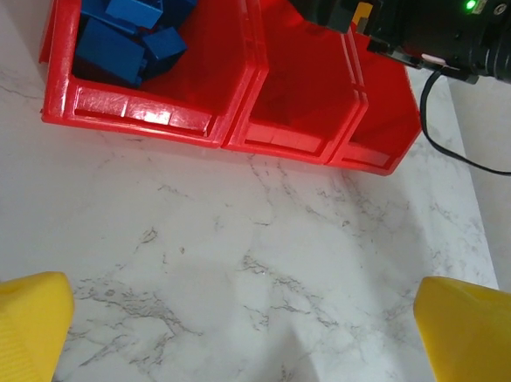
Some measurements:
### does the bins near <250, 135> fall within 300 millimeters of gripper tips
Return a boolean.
True

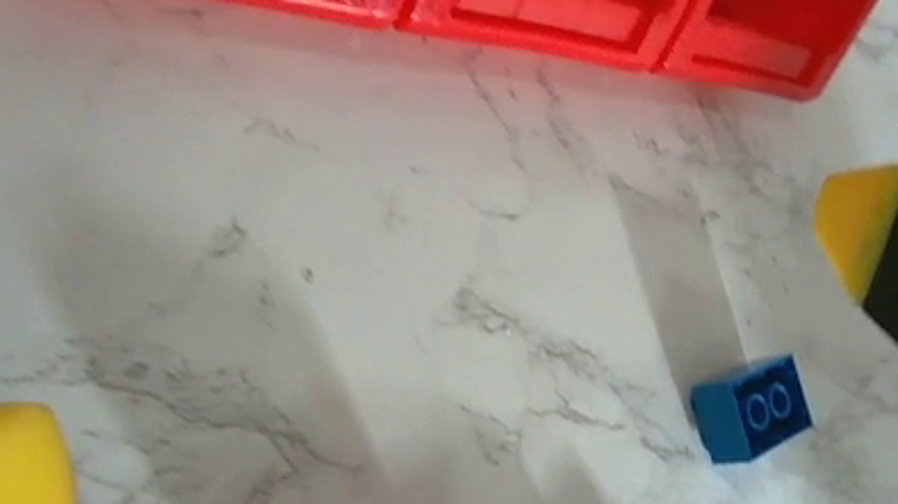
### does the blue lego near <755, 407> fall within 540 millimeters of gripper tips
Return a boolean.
True

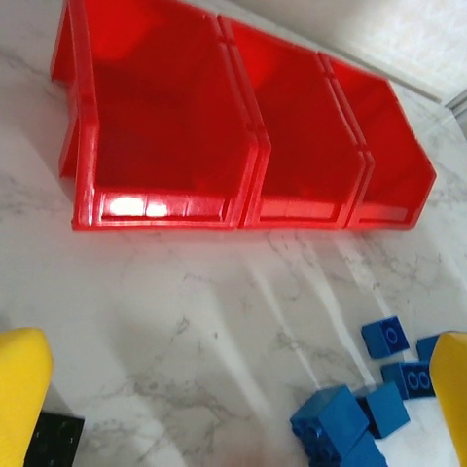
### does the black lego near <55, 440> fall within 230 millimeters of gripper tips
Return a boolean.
True

